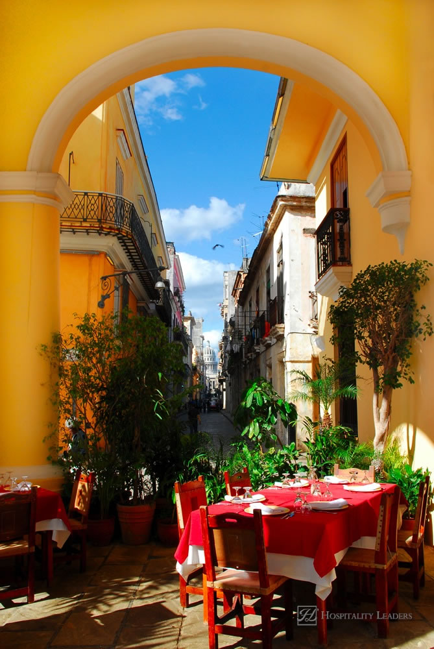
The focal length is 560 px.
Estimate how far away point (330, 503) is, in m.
4.180
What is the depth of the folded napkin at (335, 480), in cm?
543.4
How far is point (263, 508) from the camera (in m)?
4.145
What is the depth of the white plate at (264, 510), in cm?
404.7
